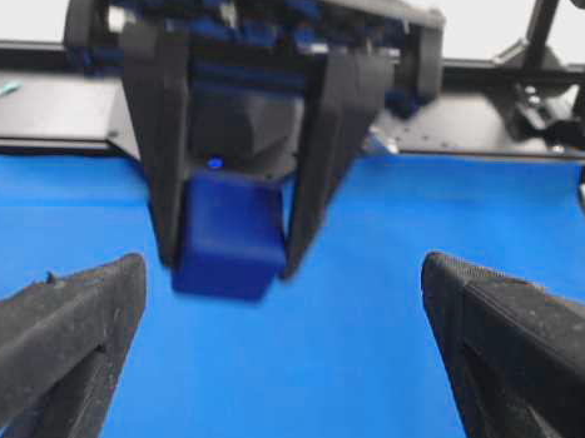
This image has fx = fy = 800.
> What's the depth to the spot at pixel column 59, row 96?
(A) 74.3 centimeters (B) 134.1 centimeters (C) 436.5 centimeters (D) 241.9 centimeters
A
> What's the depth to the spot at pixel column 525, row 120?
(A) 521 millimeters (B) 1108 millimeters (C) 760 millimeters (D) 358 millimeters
C
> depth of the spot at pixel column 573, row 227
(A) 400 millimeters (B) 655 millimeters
B
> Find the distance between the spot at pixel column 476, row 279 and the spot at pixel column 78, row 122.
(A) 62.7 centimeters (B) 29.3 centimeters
A
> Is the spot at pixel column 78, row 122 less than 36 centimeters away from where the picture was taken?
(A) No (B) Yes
A
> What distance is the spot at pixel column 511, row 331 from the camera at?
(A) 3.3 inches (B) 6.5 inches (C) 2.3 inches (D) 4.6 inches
D
